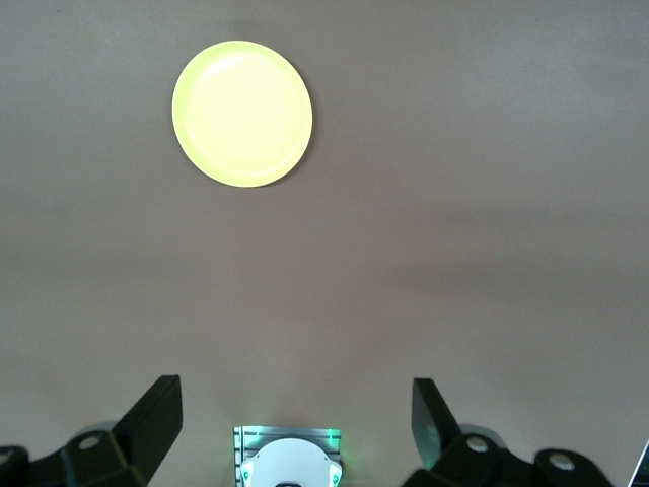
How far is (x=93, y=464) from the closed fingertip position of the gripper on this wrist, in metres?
0.082

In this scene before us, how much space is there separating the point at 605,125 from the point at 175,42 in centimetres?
59.4

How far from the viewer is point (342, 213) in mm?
582

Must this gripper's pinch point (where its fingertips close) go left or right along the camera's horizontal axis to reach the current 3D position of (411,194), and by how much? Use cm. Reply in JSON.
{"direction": "right", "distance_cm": 13.3}

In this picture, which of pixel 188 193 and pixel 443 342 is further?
pixel 443 342

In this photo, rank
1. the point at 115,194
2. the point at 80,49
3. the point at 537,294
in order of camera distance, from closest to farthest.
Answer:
1. the point at 80,49
2. the point at 115,194
3. the point at 537,294

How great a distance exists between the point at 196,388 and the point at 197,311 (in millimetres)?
152

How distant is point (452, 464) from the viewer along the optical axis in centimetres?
9.7

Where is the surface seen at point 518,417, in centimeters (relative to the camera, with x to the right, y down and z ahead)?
(34.9, 31.4, 70.8)

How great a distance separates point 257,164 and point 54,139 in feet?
0.935

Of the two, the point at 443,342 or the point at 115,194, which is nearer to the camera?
the point at 115,194

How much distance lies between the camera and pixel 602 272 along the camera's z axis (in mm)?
615

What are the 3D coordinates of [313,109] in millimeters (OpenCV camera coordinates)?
(-18, -185, 533)

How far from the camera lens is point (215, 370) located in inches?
26.44

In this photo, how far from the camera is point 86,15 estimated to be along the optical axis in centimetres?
49.4

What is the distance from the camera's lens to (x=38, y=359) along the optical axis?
2.171 ft

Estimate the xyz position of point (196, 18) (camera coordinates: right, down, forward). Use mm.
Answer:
(-167, -289, 496)

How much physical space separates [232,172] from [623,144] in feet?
1.819

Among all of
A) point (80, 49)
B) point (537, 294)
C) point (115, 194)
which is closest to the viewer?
point (80, 49)

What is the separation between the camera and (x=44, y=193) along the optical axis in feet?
1.864

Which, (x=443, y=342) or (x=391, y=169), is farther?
(x=443, y=342)

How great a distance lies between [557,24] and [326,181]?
360 mm

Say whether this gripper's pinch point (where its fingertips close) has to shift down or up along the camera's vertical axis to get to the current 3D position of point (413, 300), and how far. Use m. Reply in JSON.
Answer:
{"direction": "down", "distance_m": 0.030}

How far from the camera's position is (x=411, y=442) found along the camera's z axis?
726 mm

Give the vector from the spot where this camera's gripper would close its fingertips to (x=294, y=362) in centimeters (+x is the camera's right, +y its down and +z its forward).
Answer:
(-4.4, 14.0, 50.3)

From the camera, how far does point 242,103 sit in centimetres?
52.7

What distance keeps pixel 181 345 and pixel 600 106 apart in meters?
0.727
